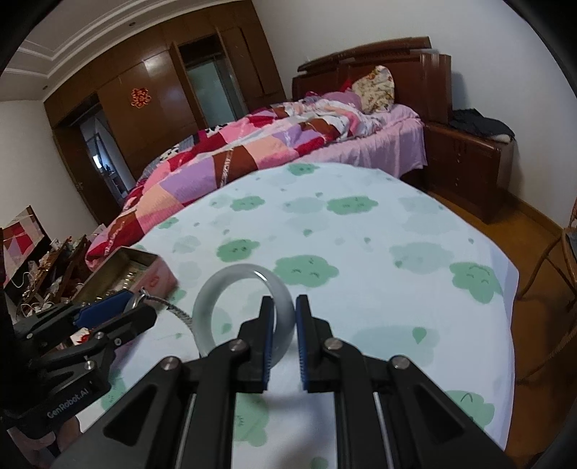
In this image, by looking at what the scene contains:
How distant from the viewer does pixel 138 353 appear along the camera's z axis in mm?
199

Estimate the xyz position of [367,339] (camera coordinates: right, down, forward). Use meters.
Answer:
(0.067, 0.073, 0.152)

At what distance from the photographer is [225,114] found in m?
3.409

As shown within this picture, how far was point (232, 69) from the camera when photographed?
7.575 feet

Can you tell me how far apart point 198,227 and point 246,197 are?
104 mm

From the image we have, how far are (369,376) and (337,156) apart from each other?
99.5 centimetres

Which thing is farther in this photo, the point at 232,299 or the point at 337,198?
the point at 337,198

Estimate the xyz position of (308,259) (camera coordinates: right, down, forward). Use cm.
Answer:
(2.9, 1.5, 24.1)

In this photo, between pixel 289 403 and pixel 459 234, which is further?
pixel 459 234

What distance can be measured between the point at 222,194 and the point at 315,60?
2.345 meters

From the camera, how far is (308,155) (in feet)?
3.115

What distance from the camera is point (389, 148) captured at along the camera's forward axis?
977mm

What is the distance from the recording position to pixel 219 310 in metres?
0.225

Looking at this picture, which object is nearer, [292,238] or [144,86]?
[292,238]

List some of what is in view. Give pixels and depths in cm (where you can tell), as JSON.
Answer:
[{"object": "tin", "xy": [159, 278], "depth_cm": 25.6}, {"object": "pale bangle", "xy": [245, 307]}]

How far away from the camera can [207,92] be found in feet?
10.009

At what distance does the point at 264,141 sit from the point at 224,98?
10.769 feet

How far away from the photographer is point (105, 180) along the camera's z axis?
9.936 ft
